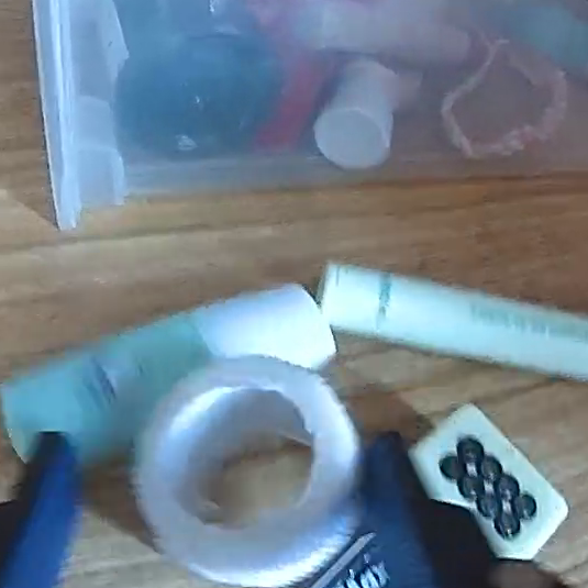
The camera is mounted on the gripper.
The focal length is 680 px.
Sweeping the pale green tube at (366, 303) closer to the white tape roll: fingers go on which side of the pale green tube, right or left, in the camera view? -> right
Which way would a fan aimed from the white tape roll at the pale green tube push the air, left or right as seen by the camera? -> right
